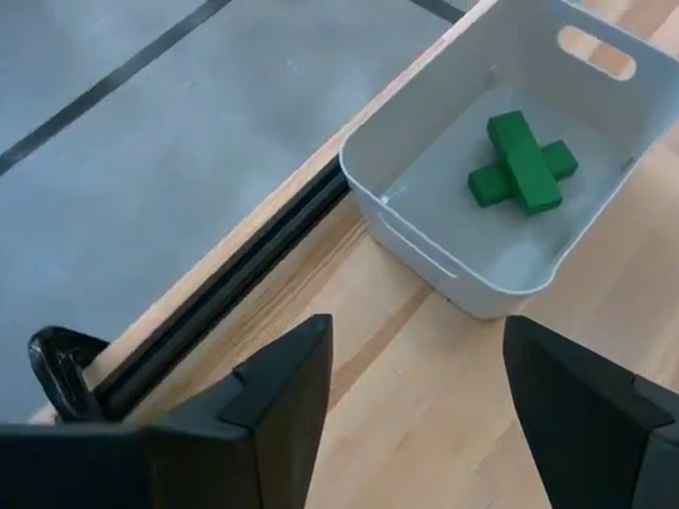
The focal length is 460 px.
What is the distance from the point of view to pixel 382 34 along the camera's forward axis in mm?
1505

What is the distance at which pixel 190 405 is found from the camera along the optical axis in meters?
0.066

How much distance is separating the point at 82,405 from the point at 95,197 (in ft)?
4.199

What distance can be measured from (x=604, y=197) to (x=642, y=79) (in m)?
0.079

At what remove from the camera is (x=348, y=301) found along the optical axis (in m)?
0.307

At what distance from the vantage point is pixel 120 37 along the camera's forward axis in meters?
1.653

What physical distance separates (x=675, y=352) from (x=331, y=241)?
235 mm

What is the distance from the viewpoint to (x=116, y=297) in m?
1.271

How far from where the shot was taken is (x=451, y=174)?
0.334 meters

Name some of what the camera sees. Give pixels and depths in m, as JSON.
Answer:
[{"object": "white bin", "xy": [524, 120], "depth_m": 0.313}]

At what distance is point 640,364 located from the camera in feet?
0.874

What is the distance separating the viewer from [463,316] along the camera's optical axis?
29.3cm

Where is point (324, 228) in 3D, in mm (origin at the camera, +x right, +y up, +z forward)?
(-10, 19, 332)

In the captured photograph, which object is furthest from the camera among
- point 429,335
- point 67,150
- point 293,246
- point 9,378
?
point 67,150

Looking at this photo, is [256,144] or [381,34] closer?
[256,144]

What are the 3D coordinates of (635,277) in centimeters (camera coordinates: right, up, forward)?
(19.9, -1.6, 28.8)

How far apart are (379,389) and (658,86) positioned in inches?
10.28

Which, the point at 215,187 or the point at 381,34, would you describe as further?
the point at 381,34
